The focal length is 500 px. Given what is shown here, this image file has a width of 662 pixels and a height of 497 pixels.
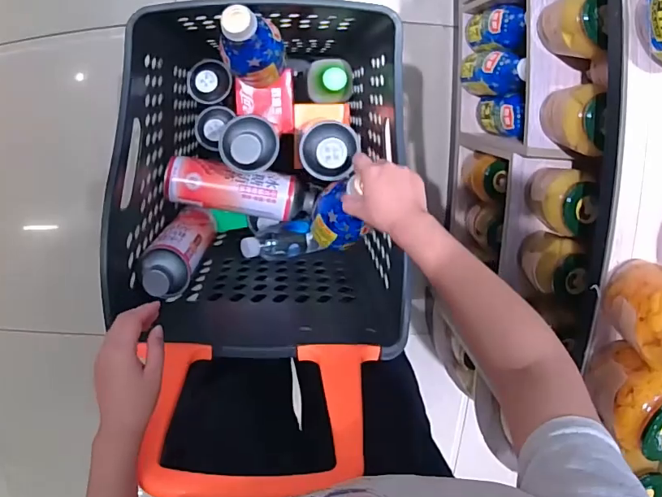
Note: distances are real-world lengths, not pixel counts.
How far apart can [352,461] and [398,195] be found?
11.02 inches

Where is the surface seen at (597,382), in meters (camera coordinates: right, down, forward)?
(0.326, 0.162, 0.531)

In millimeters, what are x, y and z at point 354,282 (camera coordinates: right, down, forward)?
(35, 53, 763)

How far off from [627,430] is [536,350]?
222 millimetres

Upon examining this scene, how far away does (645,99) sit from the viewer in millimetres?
463

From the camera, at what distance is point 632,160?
19.12 inches

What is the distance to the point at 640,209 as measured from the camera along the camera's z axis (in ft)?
1.64

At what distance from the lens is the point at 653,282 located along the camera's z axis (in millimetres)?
459

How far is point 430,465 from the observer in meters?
0.49

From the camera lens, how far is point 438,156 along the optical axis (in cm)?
119.0

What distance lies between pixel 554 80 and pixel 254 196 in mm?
521

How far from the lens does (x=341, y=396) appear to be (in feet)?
1.74

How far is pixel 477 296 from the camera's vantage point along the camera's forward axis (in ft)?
1.37

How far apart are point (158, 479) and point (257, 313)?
30.5cm

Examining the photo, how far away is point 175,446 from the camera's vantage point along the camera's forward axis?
0.54 metres

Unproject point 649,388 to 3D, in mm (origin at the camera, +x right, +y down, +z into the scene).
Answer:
(348, 150, 446)
